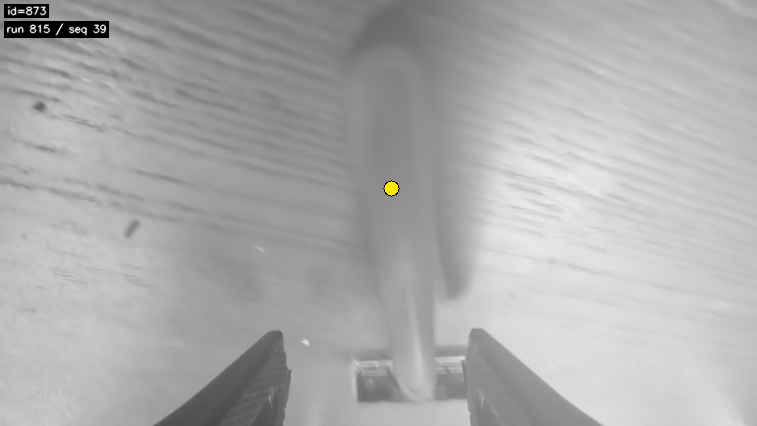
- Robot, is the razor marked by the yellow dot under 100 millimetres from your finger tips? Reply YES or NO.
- YES.
